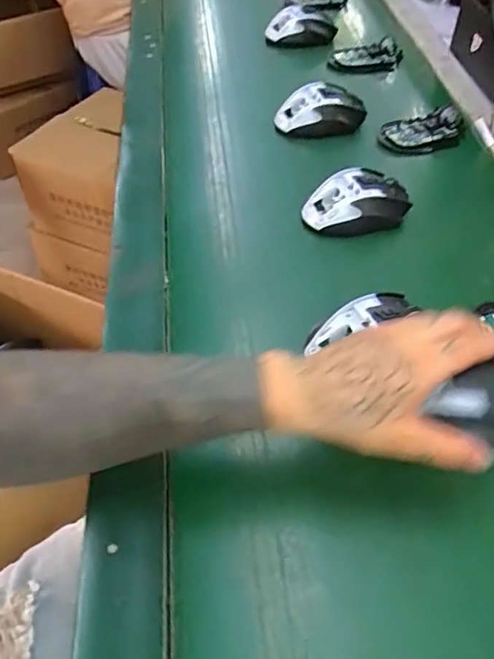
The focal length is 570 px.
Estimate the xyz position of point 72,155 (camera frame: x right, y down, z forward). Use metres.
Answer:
(-0.374, -0.372, 1.238)

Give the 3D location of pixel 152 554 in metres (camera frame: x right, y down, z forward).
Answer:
(-0.059, 0.141, 0.363)

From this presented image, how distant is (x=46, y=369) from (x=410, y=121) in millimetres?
592

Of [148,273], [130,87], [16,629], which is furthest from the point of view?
[130,87]

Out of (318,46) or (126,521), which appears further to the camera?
(318,46)

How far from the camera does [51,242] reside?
4.599 feet

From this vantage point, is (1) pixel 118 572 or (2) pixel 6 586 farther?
(2) pixel 6 586

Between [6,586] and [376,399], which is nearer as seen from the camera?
[376,399]

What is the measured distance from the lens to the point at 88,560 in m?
0.365

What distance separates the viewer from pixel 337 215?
22.82 inches

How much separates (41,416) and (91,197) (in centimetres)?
100.3

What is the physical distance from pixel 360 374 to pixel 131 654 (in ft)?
0.692

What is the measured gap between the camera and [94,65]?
5.433 feet

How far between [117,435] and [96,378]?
36mm

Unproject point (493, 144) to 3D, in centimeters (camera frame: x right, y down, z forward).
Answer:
(31.1, -23.3, 71.8)

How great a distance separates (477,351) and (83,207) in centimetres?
108.3

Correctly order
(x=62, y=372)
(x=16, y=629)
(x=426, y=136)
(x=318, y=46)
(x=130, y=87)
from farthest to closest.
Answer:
1. (x=318, y=46)
2. (x=130, y=87)
3. (x=426, y=136)
4. (x=16, y=629)
5. (x=62, y=372)

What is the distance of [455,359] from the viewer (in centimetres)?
35.4

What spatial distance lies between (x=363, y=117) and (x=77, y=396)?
1.844 ft

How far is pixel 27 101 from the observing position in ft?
6.061

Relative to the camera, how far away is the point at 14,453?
331 millimetres

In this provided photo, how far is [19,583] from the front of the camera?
421 millimetres

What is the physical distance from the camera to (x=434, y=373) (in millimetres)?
345
